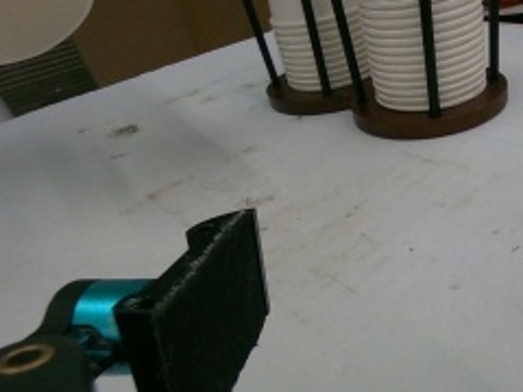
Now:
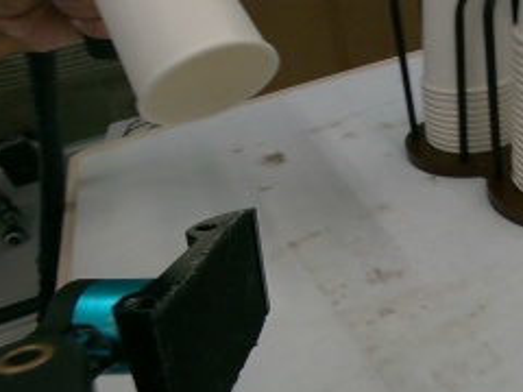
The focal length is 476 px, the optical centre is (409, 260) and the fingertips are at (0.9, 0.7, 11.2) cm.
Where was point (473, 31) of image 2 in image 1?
out of view
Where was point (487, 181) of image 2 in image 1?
[353, 110]
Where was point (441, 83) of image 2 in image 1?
[288, 16]
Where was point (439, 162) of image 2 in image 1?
[302, 100]
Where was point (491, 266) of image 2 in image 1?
[363, 175]
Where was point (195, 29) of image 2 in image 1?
out of view
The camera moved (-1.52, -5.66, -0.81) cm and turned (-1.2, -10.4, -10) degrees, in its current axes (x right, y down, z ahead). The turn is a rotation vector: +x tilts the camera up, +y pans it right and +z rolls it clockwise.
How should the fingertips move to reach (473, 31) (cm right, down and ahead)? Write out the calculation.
Match in image 1: out of view, so can't triangulate
Estimated depth ≈ 30.9 cm
Right of the camera = (x − centre x) × depth / focal length = (473 − 409) × 30.9 / 476 = 4.2 cm
Down from the camera = (y − centre y) × depth / focal length = (31 − 260) × 30.9 / 476 = -14.9 cm
From the fingertips = (right, down, depth) − fingertips = (4.2, -14.9, 30.9) − (0.9, 0.7, 11.2) = (3.3, -15.6, 19.7) cm
Is that point where the fingertips would close? no
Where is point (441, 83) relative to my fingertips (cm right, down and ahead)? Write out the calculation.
Match in image 1: (288, 16)
Lens distortion: small
Corrected for the turn = (288, 16) rotated by (1.2, 10.4, 10) degrees = (420, -1)
Disparity in y = -1 − 83 = -84 px
Pixels from centre = -1 − 260 = -261 px
Depth = (focal length × move down − pixels from centre × move ahead) / disparity = (476 × (-5.66) − (-261) × (-0.81)) / (-84) = (-2694.16 − 211.41) / (-84) = -2905.57 / (-84) = 34.6 cm
Right of the camera = (x − centre x) × depth / focal length = (441 − 409) × 34.6 / 476 = 2.3 cm
Down from the camera = (y − centre y) × depth / focal length = (83 − 260) × 34.6 / 476 = -12.9 cm
From the fingertips = (right, down, depth) − fingertips = (2.3, -12.9, 34.6) − (0.9, 0.7, 11.2) = (1.4, -13.6, 23.4) cm
Is that point where the fingertips would close? no
